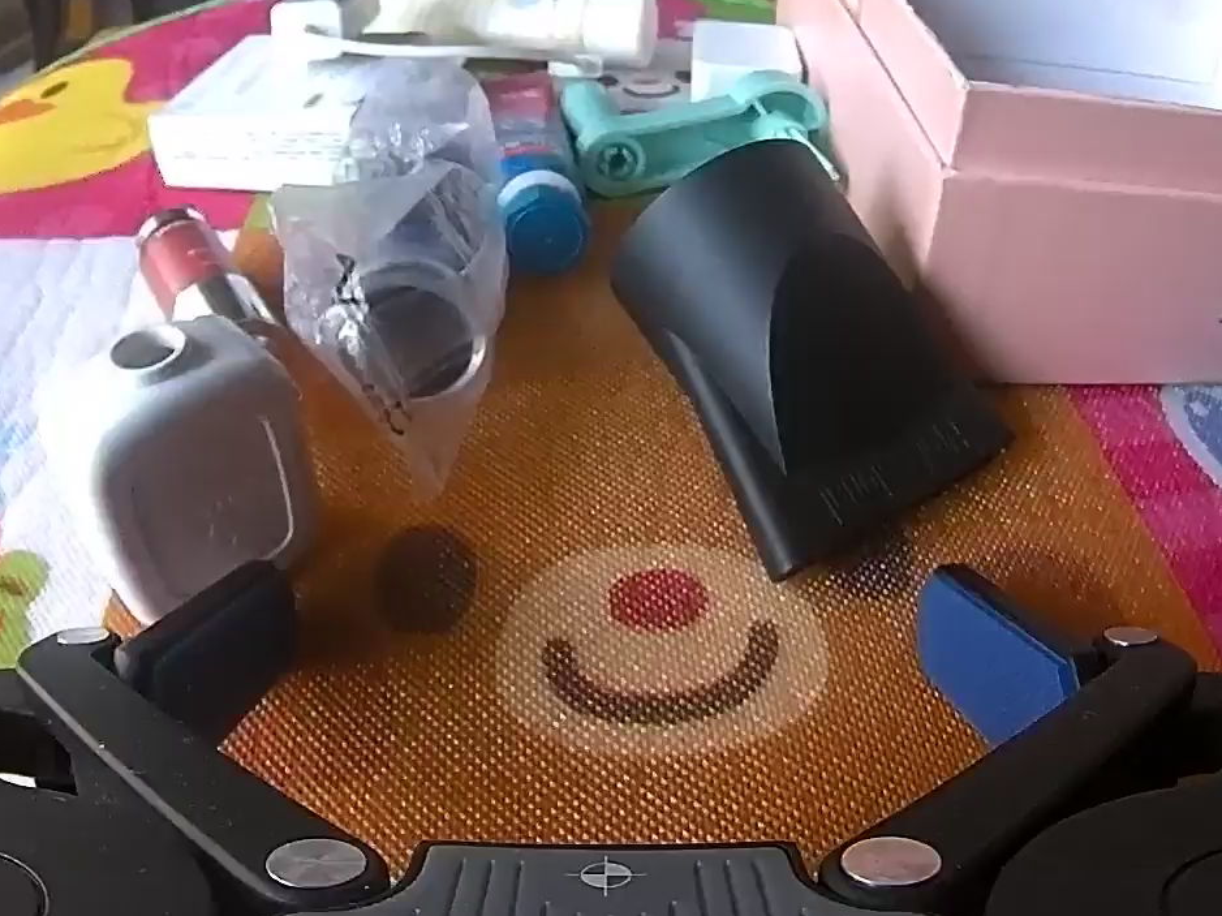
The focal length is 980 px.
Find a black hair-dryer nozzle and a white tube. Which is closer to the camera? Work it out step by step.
Black hair-dryer nozzle: at (796, 345), depth: about 16.6 cm
White tube: at (523, 13), depth: about 32.8 cm
Compare the depths: 16.6 < 32.8
Answer: black hair-dryer nozzle
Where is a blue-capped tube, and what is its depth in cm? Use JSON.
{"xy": [542, 196], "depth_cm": 22.3}
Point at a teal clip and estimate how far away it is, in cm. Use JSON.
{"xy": [692, 124], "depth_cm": 26.0}
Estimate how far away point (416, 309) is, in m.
0.179
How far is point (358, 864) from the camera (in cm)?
6.1
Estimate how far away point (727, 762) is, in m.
0.136
